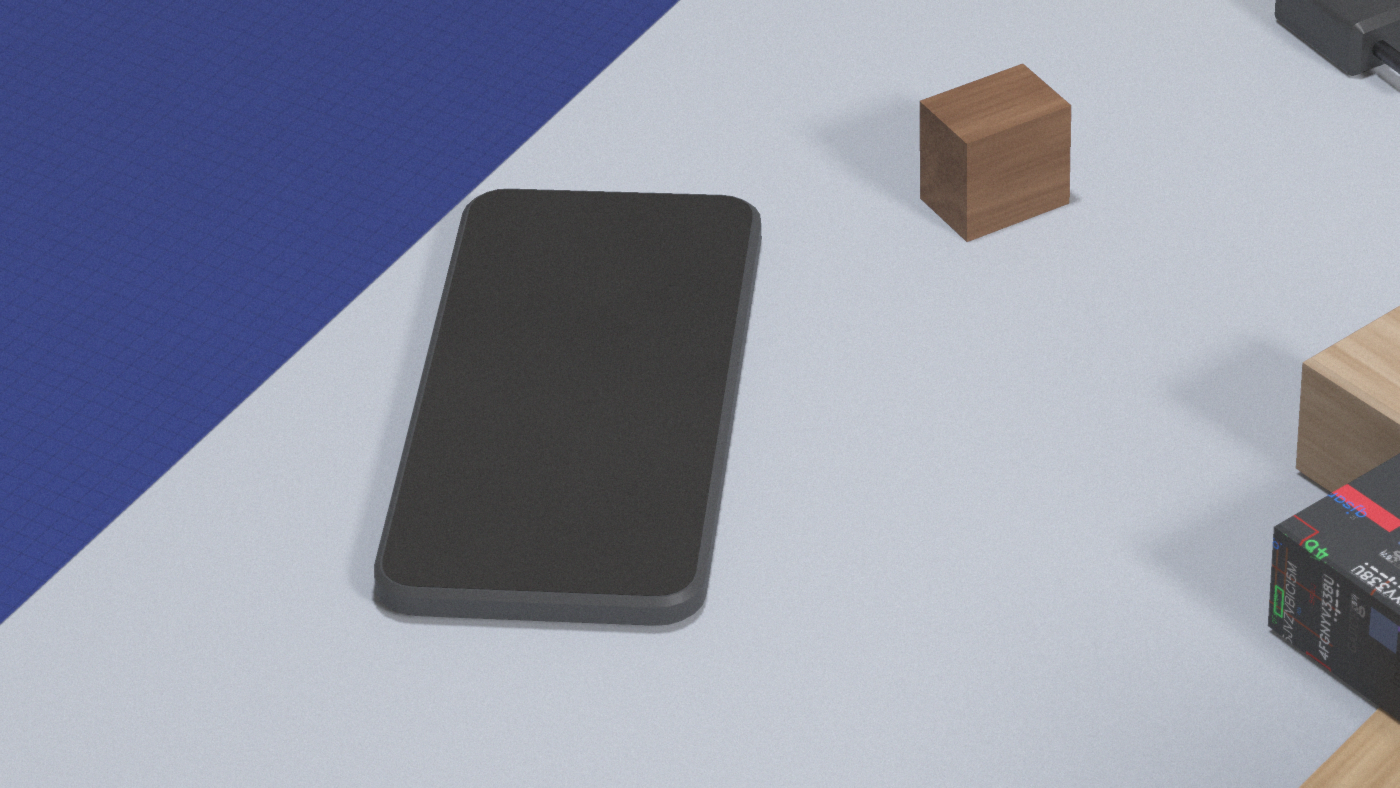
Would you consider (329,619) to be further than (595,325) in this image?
No

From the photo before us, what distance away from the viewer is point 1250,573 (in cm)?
90.4

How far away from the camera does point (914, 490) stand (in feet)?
3.052

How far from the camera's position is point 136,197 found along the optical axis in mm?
2463

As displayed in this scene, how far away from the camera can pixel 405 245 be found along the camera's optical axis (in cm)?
241.5

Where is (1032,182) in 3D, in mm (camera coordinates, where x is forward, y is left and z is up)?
(1002, -80, 51)

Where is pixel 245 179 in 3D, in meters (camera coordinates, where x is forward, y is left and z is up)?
(2.473, 0.268, 0.127)

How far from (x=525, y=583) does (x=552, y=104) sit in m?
1.638

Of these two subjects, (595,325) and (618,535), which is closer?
(618,535)

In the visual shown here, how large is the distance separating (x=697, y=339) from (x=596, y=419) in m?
0.036

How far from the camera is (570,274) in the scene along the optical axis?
0.984 meters

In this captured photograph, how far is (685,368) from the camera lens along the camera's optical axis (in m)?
0.954

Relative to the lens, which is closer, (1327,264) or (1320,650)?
(1320,650)

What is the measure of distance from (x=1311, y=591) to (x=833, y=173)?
205 millimetres

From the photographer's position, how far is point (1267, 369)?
95.9 cm

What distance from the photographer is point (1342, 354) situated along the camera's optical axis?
909 millimetres

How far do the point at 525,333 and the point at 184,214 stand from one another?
150.6 centimetres

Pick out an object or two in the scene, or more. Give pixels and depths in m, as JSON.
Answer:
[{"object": "phone", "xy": [574, 410], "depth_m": 0.944}]
